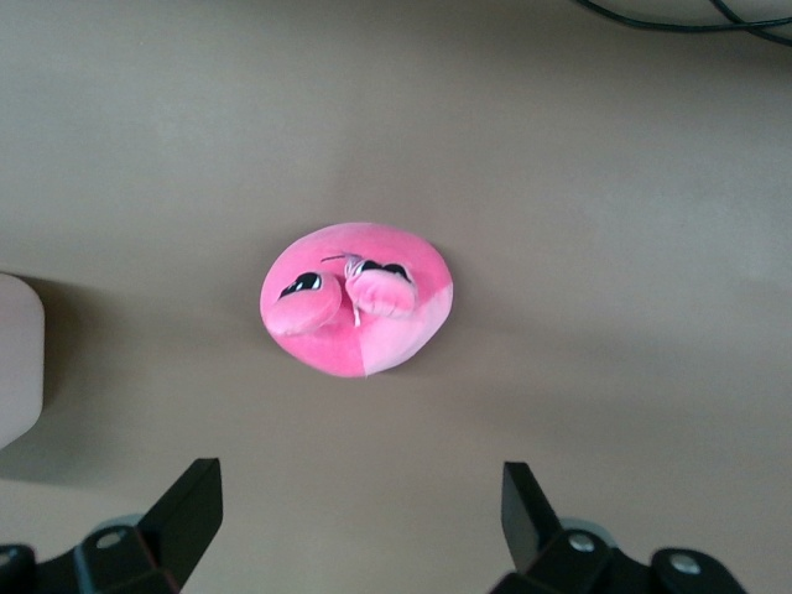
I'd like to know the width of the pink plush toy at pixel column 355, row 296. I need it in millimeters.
161 mm
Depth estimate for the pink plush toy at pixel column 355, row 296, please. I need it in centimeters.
36.0 cm
